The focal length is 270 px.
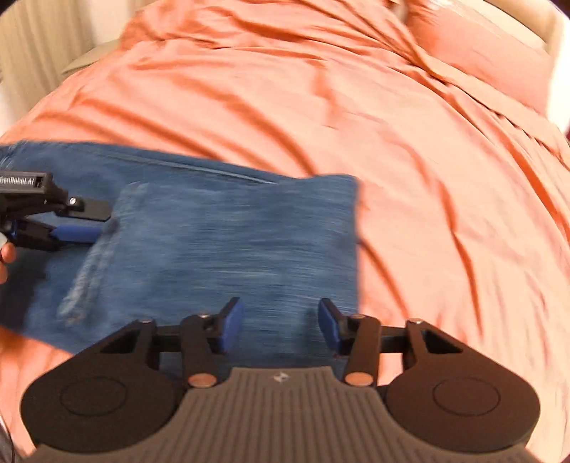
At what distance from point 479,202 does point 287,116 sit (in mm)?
298

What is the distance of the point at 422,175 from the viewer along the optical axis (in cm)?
30.2

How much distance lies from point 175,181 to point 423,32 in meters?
0.84

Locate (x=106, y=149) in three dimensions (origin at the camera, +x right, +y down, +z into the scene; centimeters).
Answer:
(-25.6, -13.0, 30.9)

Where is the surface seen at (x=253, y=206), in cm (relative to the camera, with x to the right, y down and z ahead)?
(-2.8, -3.2, 26.1)

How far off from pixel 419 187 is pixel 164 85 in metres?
0.47

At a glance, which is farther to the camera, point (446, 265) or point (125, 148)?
point (125, 148)

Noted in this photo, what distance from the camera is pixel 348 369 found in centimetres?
6.1

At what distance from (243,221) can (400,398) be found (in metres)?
0.22

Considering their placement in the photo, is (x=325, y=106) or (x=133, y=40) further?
(x=133, y=40)

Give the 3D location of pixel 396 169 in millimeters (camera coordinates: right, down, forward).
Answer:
(144, -88, 306)

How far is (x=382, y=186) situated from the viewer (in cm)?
29.2

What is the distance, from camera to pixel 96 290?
20.2 cm

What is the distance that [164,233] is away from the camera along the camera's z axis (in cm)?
24.6

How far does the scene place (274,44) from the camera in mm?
520

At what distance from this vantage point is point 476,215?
0.28 metres

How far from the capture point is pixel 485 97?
1.573 ft

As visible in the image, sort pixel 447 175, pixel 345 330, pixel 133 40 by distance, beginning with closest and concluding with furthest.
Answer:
pixel 345 330 → pixel 447 175 → pixel 133 40

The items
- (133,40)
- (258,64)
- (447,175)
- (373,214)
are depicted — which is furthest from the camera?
(133,40)

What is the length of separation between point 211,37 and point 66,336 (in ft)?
2.33

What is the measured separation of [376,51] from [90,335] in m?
0.75

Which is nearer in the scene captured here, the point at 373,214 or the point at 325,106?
the point at 373,214

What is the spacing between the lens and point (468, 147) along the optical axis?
0.36m
